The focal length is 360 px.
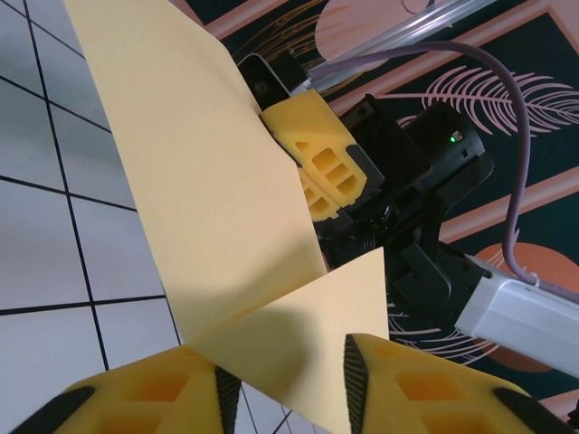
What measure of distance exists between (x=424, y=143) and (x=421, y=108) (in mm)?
573

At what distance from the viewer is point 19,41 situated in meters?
0.334

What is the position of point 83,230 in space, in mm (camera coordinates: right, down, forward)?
(-180, 10, 312)

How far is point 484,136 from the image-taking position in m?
0.698

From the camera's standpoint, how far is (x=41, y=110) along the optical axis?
32.3cm

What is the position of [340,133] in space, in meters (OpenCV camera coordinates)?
(0.022, -0.036, 0.152)

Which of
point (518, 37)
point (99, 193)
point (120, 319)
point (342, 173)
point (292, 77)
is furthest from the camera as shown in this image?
point (518, 37)

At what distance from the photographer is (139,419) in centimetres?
5.9

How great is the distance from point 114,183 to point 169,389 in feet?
1.166

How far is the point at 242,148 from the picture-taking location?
0.389ft

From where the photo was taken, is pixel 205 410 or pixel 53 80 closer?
pixel 205 410

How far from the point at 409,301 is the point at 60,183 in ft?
1.018

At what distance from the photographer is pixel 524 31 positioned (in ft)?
2.116

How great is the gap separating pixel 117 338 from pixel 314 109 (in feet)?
0.843

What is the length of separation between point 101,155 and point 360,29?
1.994 ft

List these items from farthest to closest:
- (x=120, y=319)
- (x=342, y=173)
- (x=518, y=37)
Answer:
(x=518, y=37) → (x=120, y=319) → (x=342, y=173)

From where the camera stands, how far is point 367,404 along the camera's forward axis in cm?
7.0

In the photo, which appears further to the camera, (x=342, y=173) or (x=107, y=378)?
(x=342, y=173)

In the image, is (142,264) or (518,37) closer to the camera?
(142,264)

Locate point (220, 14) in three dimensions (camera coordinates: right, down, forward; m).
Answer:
(-0.112, -0.338, 0.587)

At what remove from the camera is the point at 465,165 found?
0.819 ft

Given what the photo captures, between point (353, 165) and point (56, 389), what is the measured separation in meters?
0.237

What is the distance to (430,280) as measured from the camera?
0.271 meters
